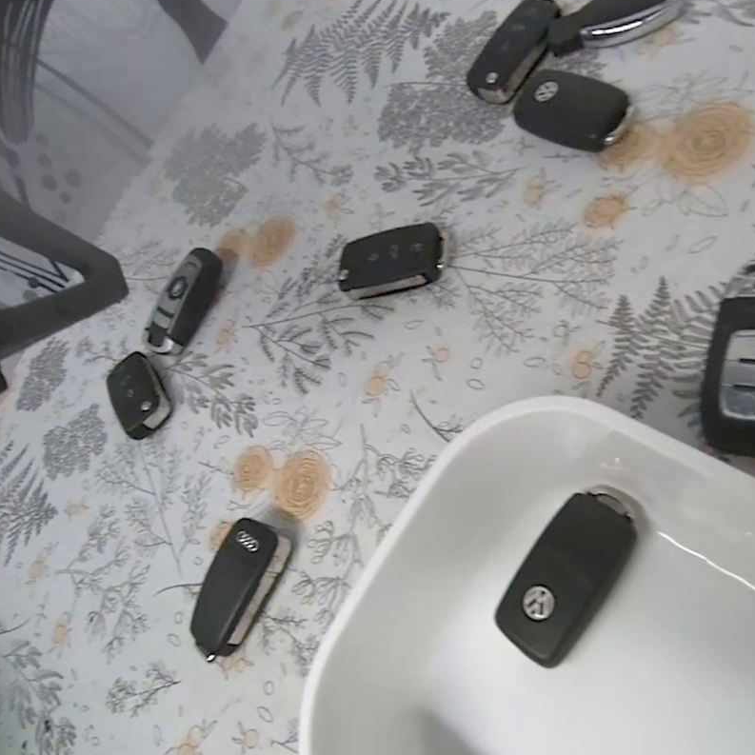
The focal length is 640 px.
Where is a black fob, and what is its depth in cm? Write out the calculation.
Position in the image: (567, 575)
Endpoints: (532, 548), (605, 597)
Apparent size = sqrt((605 - 532)^2 + (597 - 548)^2) = 88 px
Real size: about 3.4 cm
Distance from the camera = focal length * real size / apparent size = 640 * 3.4 / 88 = 24.7 cm
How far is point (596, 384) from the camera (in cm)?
29.5
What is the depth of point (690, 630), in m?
0.238
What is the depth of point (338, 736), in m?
0.233
